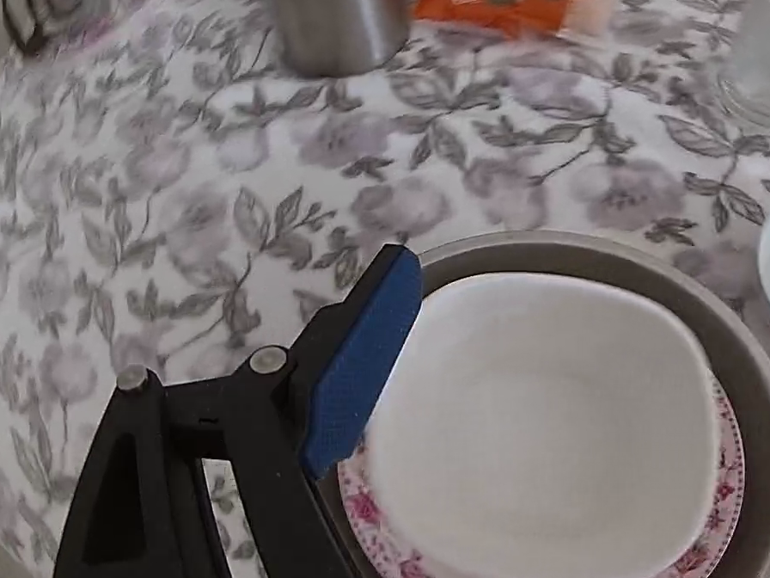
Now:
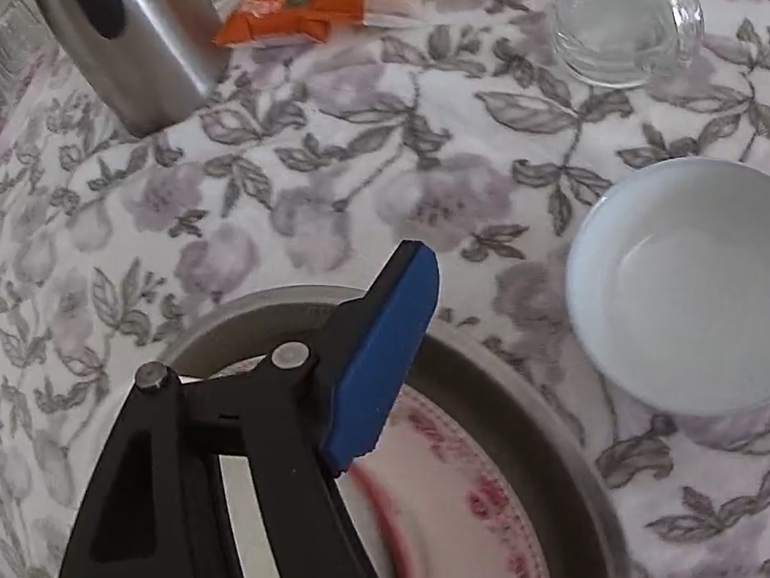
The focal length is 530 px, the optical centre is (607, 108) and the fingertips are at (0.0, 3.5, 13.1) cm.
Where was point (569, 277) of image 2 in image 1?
[760, 254]
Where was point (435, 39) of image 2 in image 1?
[619, 64]
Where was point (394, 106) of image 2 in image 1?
[586, 110]
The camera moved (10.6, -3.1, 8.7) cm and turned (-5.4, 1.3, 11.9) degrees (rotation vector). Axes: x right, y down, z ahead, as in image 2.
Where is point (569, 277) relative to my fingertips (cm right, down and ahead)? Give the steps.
Match in image 1: (760, 254)
Lens distortion: too large to triangulate
Depth ≈ 20.2 cm
Right of the camera ≈ -1.5 cm
Down from the camera ≈ 6.7 cm
From the fingertips = (right, down, depth) − fingertips = (-1.5, 6.7, 20.2) − (0.0, 3.5, 13.1) = (-1.5, 3.2, 7.1) cm
Would closing now pinch that exact spot? no
